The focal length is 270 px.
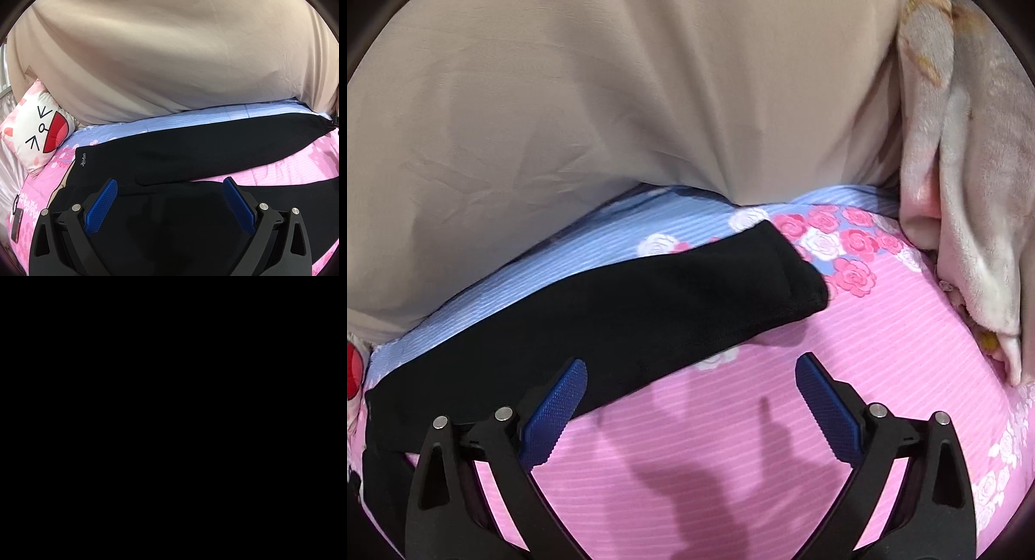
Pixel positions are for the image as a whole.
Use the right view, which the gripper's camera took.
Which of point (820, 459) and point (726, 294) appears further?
point (726, 294)

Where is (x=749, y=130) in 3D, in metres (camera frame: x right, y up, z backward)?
(0.048, 0.121, -0.184)

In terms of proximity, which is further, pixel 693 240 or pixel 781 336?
pixel 693 240

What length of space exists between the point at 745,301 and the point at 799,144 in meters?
0.15

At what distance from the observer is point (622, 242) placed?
0.27 meters

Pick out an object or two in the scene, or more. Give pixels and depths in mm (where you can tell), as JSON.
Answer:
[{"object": "pink cover", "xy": [777, 431], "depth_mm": 135}, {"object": "crumpled pale blanket", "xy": [971, 194]}, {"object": "cuff", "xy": [795, 276]}]

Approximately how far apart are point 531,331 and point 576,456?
0.402 ft

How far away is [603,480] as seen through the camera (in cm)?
13.2

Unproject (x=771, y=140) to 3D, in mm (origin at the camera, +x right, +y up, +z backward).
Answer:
(69, 119, -192)

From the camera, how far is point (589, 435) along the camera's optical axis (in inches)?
6.12

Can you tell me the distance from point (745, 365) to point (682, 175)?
0.17 m

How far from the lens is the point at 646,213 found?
0.28m

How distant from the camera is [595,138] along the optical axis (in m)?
0.18

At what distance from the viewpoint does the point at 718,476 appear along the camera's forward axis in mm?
125

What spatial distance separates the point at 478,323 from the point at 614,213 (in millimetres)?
216

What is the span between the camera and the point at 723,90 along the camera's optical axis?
15.5cm

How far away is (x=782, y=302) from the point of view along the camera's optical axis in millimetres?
163

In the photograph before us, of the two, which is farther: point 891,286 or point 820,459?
point 891,286
